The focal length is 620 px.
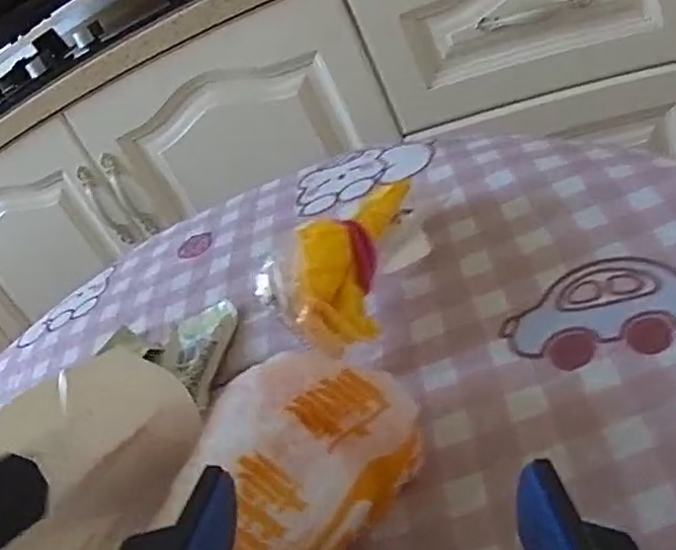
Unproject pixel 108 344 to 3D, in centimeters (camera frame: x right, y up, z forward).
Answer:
(-11.7, -3.4, 30.1)

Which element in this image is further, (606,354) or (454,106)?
(454,106)

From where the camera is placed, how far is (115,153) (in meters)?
0.802

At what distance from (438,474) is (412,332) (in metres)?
0.063

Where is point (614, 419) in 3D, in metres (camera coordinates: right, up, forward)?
(0.078, -0.040, 0.160)

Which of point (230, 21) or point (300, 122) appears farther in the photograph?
point (300, 122)

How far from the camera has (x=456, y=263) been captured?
0.242m

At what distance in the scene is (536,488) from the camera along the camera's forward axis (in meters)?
0.104

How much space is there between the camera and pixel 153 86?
739 mm

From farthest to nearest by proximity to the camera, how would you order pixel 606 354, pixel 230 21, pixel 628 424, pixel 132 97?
pixel 132 97 > pixel 230 21 > pixel 606 354 > pixel 628 424

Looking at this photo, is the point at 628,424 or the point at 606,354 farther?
the point at 606,354

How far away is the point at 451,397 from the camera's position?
0.633 feet

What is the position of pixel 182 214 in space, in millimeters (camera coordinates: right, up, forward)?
(-219, 87, 861)

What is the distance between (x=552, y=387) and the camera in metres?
0.179

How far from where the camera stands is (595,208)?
229 mm

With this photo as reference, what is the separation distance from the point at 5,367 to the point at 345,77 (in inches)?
20.31

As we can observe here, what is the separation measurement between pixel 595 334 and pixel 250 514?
0.119 meters

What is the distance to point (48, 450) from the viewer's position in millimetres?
148

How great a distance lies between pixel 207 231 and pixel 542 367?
0.749 ft

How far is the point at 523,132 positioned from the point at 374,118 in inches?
7.26

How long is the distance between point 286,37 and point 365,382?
2.000ft

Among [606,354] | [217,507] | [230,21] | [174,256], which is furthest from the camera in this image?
[230,21]

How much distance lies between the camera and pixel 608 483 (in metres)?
0.146
